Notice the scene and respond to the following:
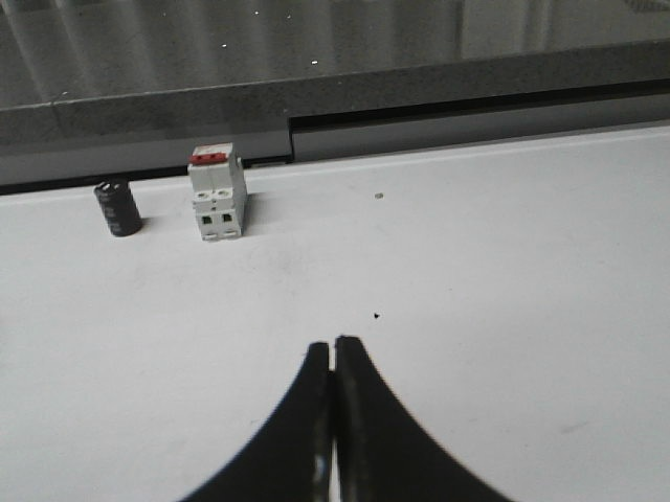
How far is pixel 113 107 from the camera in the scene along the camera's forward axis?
518mm

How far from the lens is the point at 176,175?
1.894 feet

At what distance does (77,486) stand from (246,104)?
36.7 cm

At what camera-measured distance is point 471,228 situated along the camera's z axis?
1.426ft

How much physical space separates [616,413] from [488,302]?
4.07 inches

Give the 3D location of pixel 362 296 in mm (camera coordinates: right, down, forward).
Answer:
(23, 42, 376)

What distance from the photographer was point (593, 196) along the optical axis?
18.05 inches

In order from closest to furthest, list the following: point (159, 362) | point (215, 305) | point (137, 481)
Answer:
point (137, 481) → point (159, 362) → point (215, 305)

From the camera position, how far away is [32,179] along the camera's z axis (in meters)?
0.572

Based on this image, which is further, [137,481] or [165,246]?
[165,246]

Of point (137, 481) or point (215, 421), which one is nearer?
point (137, 481)

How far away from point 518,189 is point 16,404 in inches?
16.80

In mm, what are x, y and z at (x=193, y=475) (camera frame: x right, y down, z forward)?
(-73, 125, 274)

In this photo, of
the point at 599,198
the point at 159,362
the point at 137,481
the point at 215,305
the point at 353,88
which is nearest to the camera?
the point at 137,481

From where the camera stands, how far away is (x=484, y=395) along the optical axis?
29.6 centimetres

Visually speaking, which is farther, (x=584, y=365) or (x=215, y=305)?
(x=215, y=305)

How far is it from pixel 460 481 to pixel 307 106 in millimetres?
493

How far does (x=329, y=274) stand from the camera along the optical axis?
1.317 ft

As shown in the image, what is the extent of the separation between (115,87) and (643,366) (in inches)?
20.54

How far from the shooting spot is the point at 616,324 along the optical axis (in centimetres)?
33.2

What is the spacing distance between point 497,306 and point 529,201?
0.147 meters

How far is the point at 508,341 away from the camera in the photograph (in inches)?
12.91

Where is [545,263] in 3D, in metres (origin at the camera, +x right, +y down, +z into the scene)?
(0.160, 0.018, 0.388)
